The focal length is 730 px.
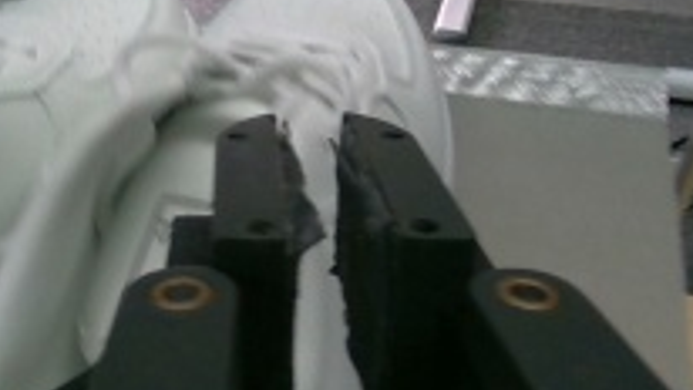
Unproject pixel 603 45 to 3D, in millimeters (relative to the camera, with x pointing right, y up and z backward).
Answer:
(535, 319, -1603)

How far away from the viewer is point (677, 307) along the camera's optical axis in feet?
0.809

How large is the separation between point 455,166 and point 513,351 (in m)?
0.224

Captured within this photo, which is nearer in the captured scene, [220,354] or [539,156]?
[220,354]

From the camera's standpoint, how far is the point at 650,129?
0.293 meters

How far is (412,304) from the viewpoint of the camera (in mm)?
77

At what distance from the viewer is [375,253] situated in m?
0.080

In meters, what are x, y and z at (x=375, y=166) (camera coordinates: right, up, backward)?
(0.003, 0.004, -0.090)

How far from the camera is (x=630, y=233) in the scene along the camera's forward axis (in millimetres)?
264

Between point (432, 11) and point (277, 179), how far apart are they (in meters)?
1.641

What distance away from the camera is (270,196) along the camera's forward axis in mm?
83

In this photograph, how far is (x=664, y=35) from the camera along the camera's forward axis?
1.622 meters

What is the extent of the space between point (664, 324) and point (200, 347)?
0.212 m

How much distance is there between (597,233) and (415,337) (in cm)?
20.2

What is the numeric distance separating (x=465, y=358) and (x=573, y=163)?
22.3 cm

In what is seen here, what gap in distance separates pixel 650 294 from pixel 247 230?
0.204 meters

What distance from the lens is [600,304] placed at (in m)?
0.247

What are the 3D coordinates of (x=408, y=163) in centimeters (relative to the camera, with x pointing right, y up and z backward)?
(0.7, 0.4, -9.3)

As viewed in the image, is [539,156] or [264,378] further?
[539,156]

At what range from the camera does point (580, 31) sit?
5.349 ft
